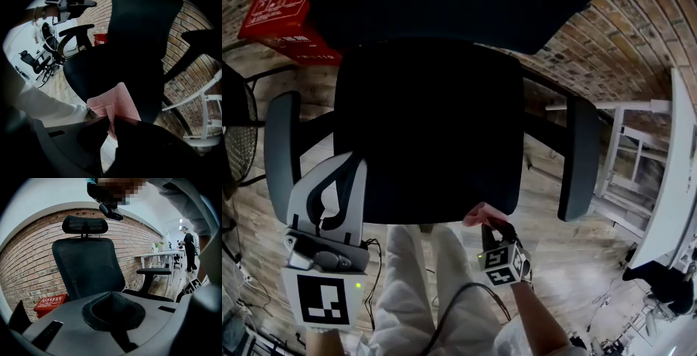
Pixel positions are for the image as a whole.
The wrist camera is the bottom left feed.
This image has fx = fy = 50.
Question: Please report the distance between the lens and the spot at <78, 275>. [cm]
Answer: 33.6 cm

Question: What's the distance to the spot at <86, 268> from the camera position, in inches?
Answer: 14.7 in

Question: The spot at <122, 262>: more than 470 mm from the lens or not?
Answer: yes

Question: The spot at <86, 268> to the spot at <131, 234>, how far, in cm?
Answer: 88.4 cm

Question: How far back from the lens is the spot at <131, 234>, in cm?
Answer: 77.7 cm

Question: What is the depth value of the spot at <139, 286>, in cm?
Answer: 99.0 cm

